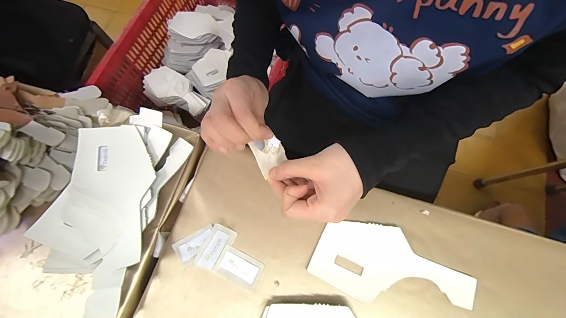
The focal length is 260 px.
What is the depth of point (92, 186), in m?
0.321
